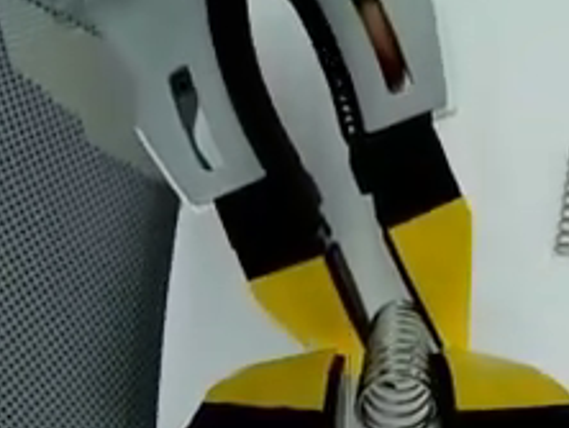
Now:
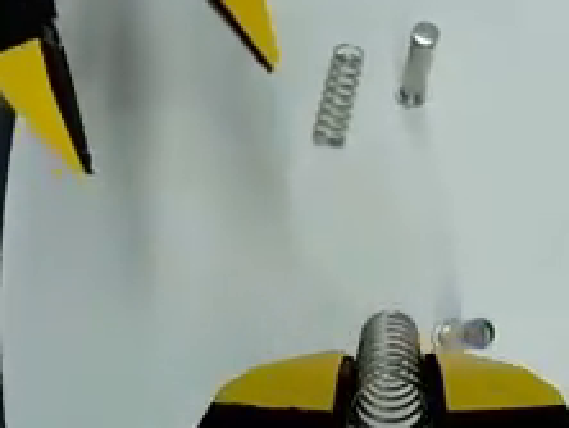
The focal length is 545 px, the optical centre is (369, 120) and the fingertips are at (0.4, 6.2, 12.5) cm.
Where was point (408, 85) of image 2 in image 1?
out of view
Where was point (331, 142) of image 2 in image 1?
out of view
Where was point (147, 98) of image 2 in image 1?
[348, 194]
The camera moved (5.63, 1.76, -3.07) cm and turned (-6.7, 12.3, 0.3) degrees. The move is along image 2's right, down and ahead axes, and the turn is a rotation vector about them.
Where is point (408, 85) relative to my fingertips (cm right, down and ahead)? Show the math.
Match in image 1: out of view, so can't triangulate
Estimated depth ≈ 26.5 cm
Right of the camera = (x − centre x) × depth ÷ focal length = (408 − 369) × 26.5 ÷ 545 = 1.9 cm
Down from the camera = (y − centre y) × depth ÷ focal length = (85 − 120) × 26.5 ÷ 545 = -1.7 cm
From the fingertips = (right, down, depth) − fingertips = (1.9, -1.7, 26.5) − (0.4, 6.2, 12.5) = (1.5, -7.9, 14.0) cm
Between the fingers? no
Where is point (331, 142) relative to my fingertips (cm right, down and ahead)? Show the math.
Match in image 1: out of view, so can't triangulate
Estimated depth ≈ 27.0 cm
Right of the camera = (x − centre x) × depth ÷ focal length = (331 − 369) × 27.0 ÷ 545 = -1.9 cm
Down from the camera = (y − centre y) × depth ÷ focal length = (142 − 120) × 27.0 ÷ 545 = 1.1 cm
From the fingertips = (right, down, depth) − fingertips = (-1.9, 1.1, 27.0) − (0.4, 6.2, 12.5) = (-2.3, -5.1, 14.5) cm
Between the fingers? no
